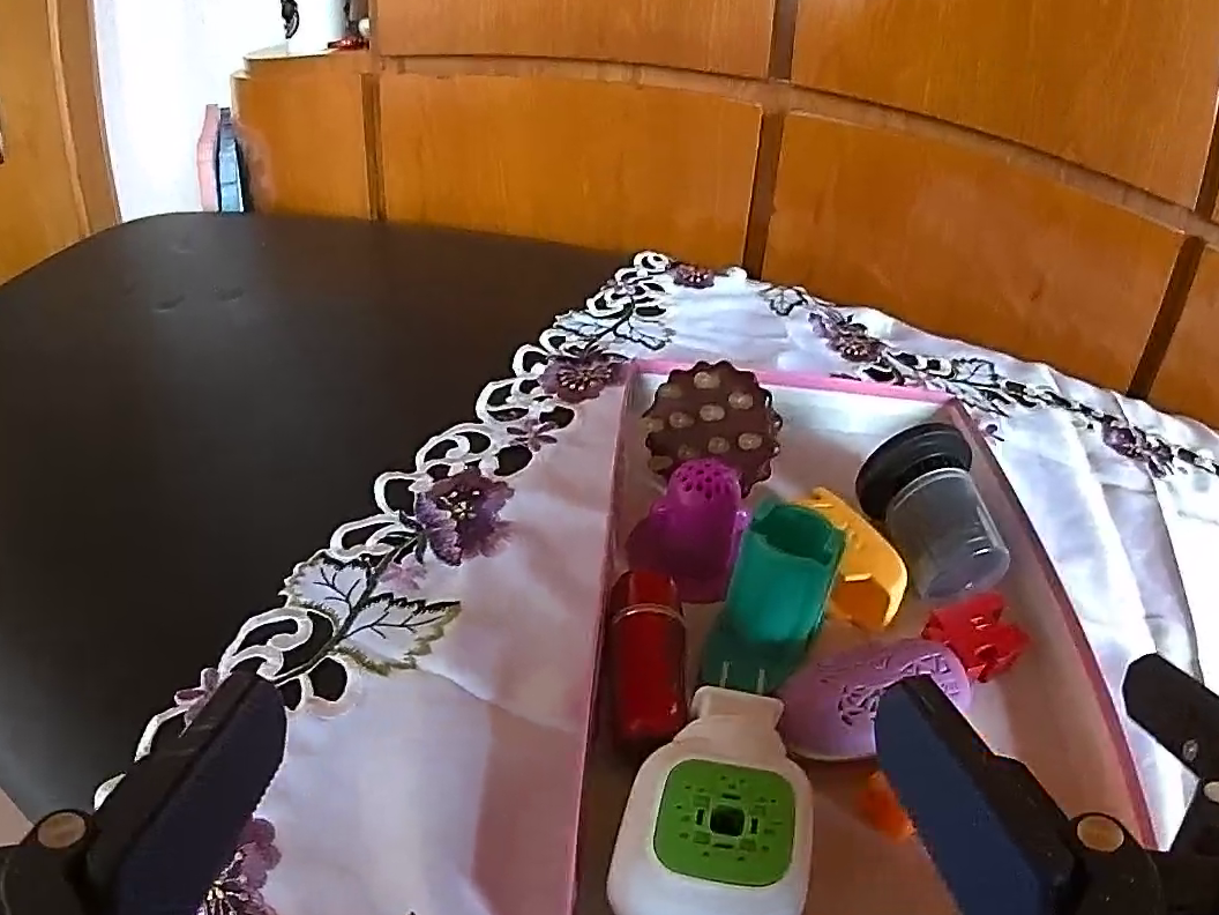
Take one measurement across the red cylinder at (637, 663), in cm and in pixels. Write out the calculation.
Actual size: about 2.6 cm
Edge pixels: (606, 663), (685, 663)
Size in the image = 685 - 606 = 79 px
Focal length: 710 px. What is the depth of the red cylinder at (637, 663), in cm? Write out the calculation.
Distance = focal length * actual size / size in the image = 710 * 2.6 / 79 = 23.4 cm
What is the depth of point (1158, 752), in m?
0.208
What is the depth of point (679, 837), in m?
0.156
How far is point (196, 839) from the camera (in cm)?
7.1
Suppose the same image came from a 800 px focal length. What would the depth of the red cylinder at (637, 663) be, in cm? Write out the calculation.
Distance = focal length * actual size / size in the image = 800 * 2.6 / 79 = 26.3 cm
